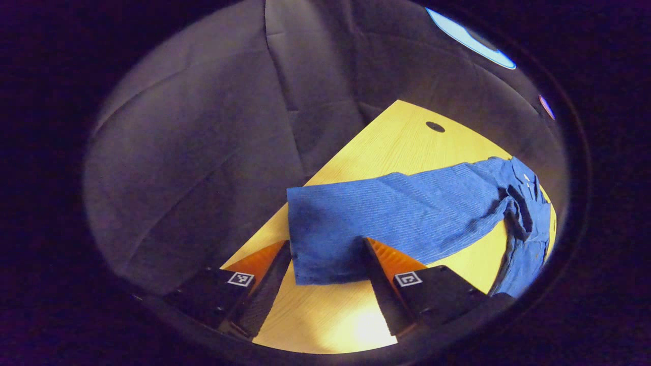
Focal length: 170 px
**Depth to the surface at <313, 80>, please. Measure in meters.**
Roughly 0.368 m.

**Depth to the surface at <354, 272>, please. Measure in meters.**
Roughly 0.136 m.

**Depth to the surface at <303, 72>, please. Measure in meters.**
Roughly 0.334 m.

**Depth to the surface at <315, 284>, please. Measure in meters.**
Roughly 0.131 m.

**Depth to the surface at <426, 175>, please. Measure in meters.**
Roughly 0.218 m.

